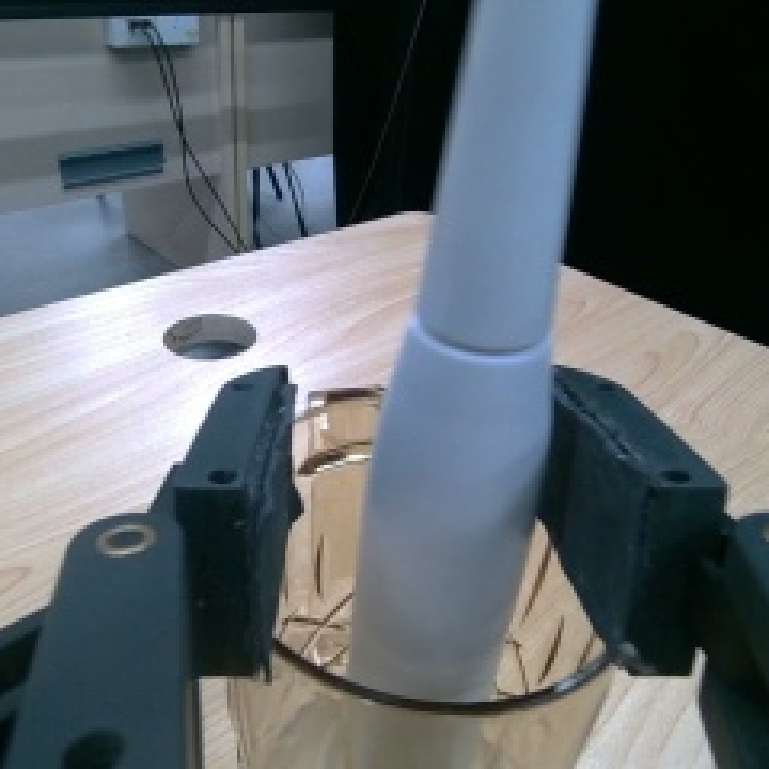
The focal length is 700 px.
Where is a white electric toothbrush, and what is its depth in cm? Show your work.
Pixel: (463, 440)
Edges: (409, 332), (548, 357)
Size in the image = √((548 - 409)² + (357 - 332)²) = 141 px
Physical size ≈ 1.7 cm
Distance = focal length · physical size / size in the image = 700 · 1.7 / 141 = 8.4 cm
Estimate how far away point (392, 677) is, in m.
0.10
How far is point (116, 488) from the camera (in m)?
0.27
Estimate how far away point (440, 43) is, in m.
1.21
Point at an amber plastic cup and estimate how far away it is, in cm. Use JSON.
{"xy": [322, 722], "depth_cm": 8.5}
